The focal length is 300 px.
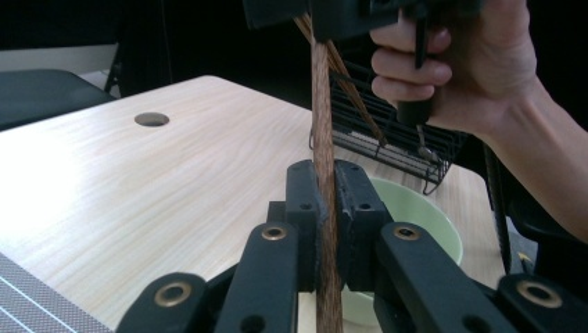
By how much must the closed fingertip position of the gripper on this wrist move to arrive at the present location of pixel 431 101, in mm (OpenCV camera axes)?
(91, -54, 106)

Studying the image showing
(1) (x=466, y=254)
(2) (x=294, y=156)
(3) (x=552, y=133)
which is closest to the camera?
(3) (x=552, y=133)

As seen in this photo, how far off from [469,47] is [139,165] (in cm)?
35.6

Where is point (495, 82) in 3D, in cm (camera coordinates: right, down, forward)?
(13.4, -5.6, 19.9)

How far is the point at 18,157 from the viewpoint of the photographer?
13.11 inches

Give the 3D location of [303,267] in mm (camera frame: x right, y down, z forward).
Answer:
(2, 26, 77)

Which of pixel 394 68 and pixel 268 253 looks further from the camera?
pixel 394 68

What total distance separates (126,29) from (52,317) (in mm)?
986

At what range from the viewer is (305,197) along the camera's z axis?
8.4 centimetres

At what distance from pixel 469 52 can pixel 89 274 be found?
1.070 ft

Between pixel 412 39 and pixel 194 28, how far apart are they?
1387 mm

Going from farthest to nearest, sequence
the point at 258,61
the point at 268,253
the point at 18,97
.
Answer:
1. the point at 258,61
2. the point at 18,97
3. the point at 268,253

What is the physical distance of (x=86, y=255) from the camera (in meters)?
0.252

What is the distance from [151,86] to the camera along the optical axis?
1526 millimetres

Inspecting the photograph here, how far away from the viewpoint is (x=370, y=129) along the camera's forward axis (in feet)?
1.592

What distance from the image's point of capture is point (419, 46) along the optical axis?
15.9cm

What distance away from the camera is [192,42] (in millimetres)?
1387

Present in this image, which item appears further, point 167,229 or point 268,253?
point 167,229

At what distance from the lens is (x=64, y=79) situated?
3.324 ft

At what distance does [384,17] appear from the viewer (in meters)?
0.126

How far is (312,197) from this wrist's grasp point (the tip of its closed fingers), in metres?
0.030

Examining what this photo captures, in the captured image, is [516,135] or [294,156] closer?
[516,135]

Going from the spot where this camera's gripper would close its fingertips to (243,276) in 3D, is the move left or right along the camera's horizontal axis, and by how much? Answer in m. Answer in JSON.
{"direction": "left", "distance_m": 0.019}

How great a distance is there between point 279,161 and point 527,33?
31.5 cm

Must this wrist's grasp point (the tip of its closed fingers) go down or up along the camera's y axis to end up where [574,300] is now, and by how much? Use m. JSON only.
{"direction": "down", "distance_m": 0.017}

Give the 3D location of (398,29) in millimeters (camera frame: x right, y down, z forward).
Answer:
(63, -82, 180)

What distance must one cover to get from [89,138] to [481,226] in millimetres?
540
